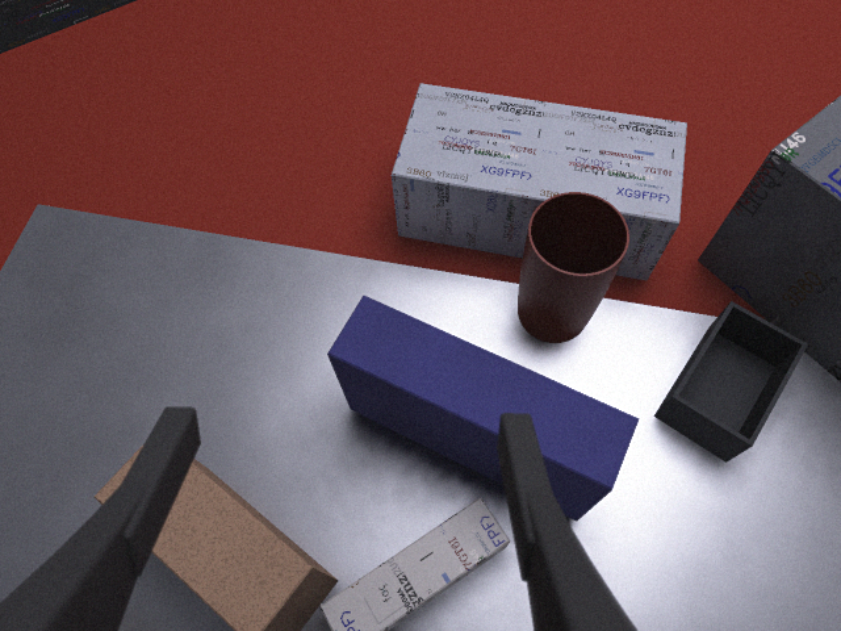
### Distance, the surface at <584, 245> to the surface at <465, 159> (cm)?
8.2 centimetres

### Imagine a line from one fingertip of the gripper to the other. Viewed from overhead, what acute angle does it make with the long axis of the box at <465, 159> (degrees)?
13 deg

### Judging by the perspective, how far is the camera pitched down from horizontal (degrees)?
64 deg

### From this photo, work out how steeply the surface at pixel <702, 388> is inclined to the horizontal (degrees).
0 deg

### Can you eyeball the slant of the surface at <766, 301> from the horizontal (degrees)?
90 deg

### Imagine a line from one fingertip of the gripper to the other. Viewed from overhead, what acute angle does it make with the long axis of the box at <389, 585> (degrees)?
33 deg

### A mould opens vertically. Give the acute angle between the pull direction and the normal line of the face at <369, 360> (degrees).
0 deg

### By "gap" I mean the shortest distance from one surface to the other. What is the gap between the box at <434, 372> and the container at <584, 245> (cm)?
5.0 centimetres

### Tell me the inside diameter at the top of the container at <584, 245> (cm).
4.6 centimetres

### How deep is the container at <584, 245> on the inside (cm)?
8.4 centimetres

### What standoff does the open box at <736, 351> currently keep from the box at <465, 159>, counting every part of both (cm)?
4.5 centimetres

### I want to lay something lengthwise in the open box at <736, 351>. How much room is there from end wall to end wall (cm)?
6.3 centimetres

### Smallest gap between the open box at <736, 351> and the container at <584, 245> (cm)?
5.6 centimetres

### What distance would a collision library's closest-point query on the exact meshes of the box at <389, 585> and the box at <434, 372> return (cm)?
1.6 centimetres

